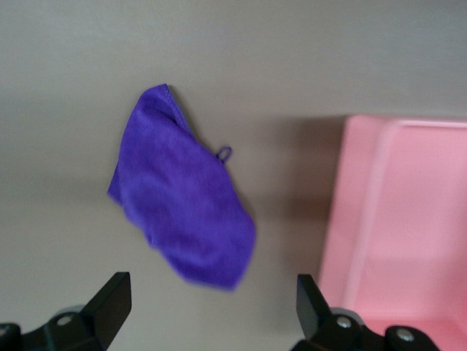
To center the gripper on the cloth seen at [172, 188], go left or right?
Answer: left
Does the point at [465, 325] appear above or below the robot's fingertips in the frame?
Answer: below
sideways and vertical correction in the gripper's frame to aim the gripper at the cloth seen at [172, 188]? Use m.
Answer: 0.060 metres left / 0.027 metres up
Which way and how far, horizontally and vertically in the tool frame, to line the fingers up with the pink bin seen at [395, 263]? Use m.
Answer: 0.235 metres right / 0.086 metres down
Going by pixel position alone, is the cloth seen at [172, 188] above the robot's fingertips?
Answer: yes
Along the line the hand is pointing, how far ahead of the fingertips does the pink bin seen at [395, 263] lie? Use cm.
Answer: 21.4 centimetres
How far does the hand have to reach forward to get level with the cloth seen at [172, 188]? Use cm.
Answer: 16.9 centimetres
